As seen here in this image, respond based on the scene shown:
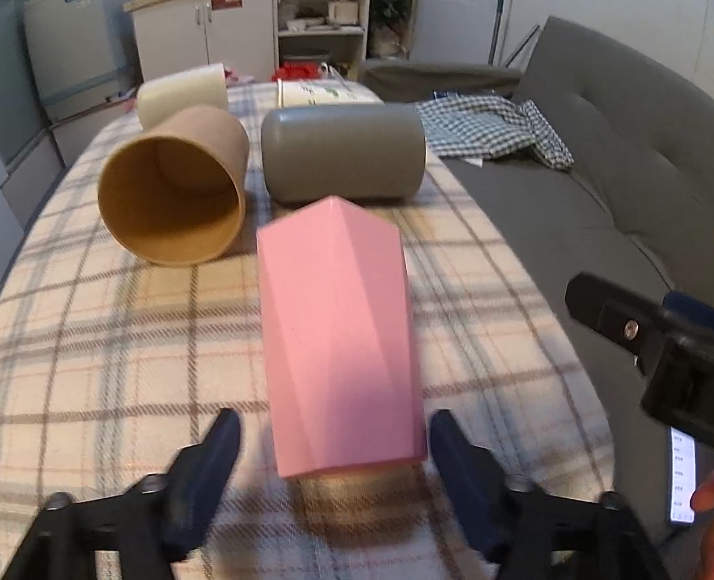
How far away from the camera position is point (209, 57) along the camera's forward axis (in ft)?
4.492

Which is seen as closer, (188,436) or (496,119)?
(188,436)

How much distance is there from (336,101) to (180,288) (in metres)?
0.187

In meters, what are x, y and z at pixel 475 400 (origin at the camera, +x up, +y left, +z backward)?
(-0.052, -0.057, -0.155)

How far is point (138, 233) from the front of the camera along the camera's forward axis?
0.191m

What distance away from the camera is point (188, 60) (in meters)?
1.339

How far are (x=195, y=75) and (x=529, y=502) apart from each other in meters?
0.430

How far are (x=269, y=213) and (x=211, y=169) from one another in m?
0.057

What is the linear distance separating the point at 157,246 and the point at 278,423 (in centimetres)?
15.6

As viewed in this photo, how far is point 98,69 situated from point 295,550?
198.3 centimetres

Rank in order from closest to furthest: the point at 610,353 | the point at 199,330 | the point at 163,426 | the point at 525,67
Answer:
1. the point at 163,426
2. the point at 199,330
3. the point at 610,353
4. the point at 525,67

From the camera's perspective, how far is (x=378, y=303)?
117 millimetres

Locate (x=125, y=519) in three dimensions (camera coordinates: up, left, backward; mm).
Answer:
(-49, 50, -51)

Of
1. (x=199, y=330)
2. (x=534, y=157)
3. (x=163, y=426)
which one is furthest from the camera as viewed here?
(x=534, y=157)

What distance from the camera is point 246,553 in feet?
0.326

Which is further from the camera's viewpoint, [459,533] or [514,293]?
[514,293]

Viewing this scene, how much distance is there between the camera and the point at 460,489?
0.078m

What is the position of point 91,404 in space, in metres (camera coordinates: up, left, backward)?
(-0.054, 0.133, -0.132)

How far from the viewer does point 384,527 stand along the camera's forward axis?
11.3cm

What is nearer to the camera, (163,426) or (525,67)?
(163,426)

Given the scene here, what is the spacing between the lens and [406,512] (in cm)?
11.8

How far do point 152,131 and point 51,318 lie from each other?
0.445ft

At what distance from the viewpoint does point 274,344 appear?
115mm
